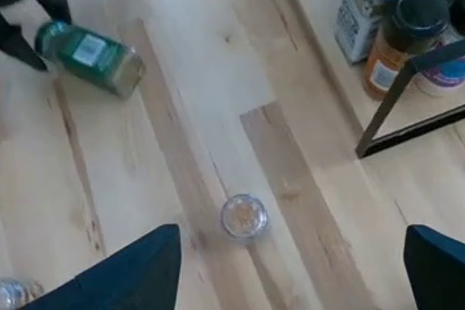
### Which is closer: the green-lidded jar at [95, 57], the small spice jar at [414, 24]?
the small spice jar

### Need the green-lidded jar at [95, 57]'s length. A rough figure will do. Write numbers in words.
eleven centimetres

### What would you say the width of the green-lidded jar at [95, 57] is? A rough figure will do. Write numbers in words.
five centimetres

